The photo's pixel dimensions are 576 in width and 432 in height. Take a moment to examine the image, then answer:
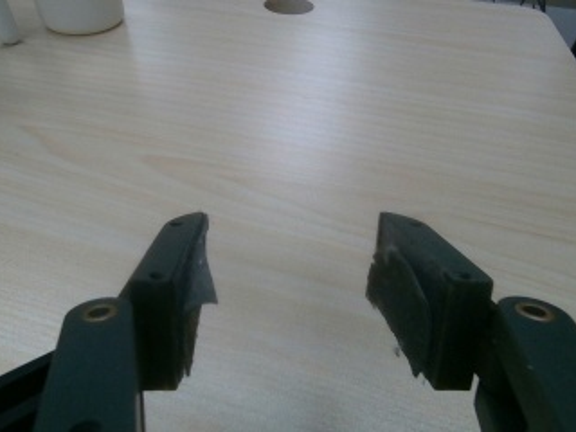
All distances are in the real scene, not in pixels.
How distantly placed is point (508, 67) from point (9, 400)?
0.345m

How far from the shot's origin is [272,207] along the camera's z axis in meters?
0.197

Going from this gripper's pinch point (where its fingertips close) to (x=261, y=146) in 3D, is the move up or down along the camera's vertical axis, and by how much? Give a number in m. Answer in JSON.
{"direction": "up", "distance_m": 0.047}

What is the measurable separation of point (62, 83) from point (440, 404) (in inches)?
11.46

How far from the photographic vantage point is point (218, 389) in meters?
0.137

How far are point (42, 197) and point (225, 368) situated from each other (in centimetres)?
13.2

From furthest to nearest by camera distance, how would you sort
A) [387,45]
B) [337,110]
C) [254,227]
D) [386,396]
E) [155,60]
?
[387,45], [155,60], [337,110], [254,227], [386,396]

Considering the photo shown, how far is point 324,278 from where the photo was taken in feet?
0.563

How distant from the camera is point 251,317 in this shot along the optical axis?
0.514 ft

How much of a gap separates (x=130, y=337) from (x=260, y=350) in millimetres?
95

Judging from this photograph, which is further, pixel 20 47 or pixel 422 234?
pixel 20 47

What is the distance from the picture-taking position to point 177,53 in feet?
0.978

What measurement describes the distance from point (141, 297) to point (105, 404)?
0.92 inches

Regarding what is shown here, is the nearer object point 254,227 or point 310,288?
point 310,288

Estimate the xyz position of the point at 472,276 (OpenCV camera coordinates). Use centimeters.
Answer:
(3.3, 1.1, 7.3)

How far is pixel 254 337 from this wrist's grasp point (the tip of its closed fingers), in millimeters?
57

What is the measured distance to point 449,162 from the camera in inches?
8.93

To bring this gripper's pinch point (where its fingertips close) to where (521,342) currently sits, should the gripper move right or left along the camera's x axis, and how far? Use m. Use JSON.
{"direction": "right", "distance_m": 0.036}

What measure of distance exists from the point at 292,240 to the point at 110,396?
138mm

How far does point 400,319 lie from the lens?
0.088 m

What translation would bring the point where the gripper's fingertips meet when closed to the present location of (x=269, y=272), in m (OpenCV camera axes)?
(-0.008, 0.018, 0.059)

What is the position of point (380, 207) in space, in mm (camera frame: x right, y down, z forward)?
(46, -4, 201)

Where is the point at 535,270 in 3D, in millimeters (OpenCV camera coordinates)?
(109, 24, 182)

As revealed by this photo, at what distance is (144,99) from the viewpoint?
0.833 ft

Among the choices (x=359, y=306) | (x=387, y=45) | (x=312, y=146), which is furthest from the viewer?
(x=387, y=45)

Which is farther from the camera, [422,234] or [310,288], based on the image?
[310,288]

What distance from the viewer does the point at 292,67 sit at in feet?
0.956
